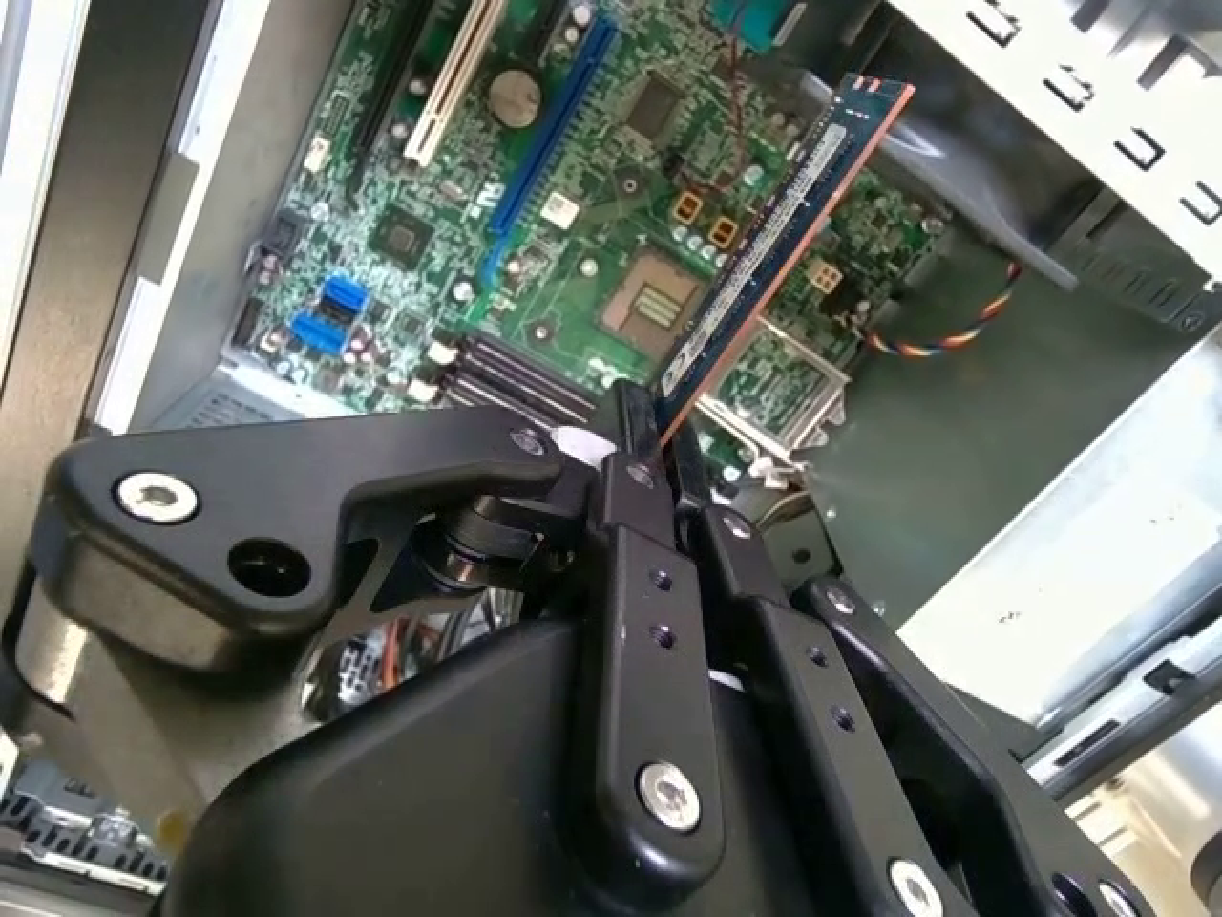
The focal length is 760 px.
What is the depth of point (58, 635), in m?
0.067
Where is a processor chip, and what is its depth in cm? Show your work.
Pixel: (646, 314)
Edge pixels: (628, 342), (677, 266)
Apparent span = √((677 - 628)² + (342 - 266)²) = 90 px
Actual span ≈ 4.0 cm
Depth = focal length · actual span / apparent span = 760 · 4.0 / 90 = 33.8 cm
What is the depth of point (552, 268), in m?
0.332
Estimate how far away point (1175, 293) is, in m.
0.212
